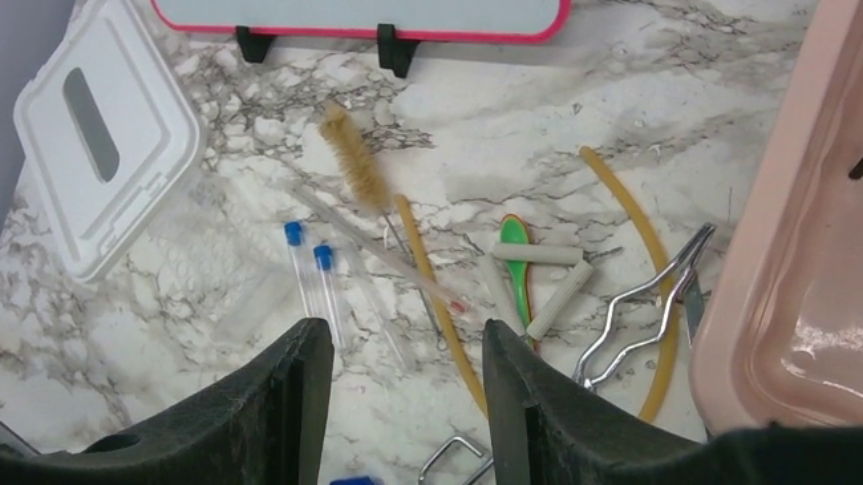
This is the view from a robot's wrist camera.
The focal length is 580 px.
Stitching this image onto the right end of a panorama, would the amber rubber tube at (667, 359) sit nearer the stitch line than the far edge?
no

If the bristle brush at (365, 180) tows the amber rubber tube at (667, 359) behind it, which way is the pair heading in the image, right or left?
left

